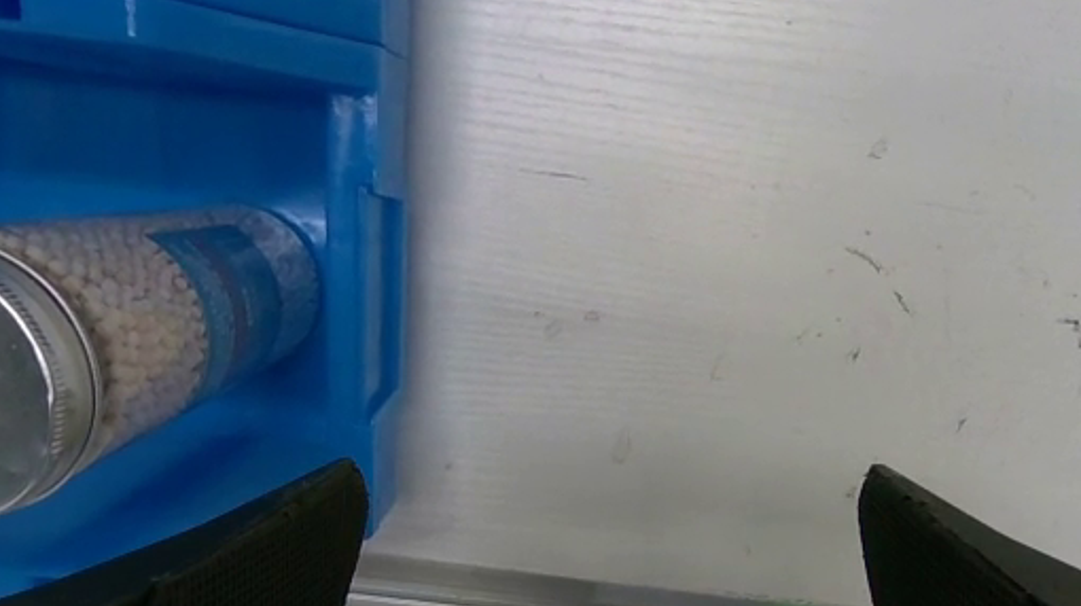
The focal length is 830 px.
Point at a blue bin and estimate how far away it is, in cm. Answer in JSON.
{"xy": [132, 92], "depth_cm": 28.3}
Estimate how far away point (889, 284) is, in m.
0.309
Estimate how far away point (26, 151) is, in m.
0.288
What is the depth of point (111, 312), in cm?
17.7
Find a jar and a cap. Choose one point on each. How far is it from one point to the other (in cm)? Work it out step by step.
Jar: pixel (109, 321), depth ~ 17.6 cm
Cap: pixel (34, 395), depth ~ 15.7 cm
Gap across the image ~ 1.6 cm
Depth gap = 17.6 - 15.7 = 1.9 cm
Total distance = sqrt(gap across the image**2 + depth gap**2) = sqrt(1.6**2 + 1.9**2) = 2.5 cm
